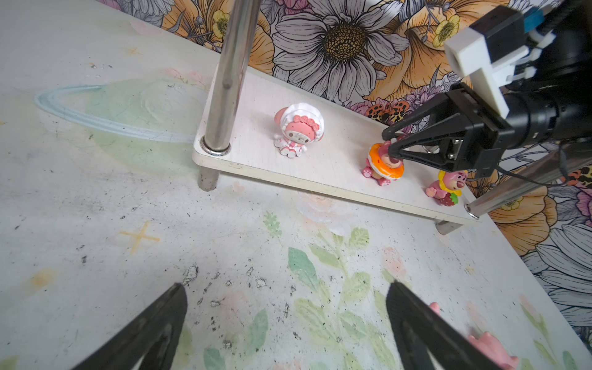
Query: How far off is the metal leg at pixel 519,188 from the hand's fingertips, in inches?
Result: Approximately 17 inches.
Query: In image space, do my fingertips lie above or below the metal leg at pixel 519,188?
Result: Below.
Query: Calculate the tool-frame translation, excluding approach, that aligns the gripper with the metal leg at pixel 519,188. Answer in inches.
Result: 14 inches right / 3 inches down.
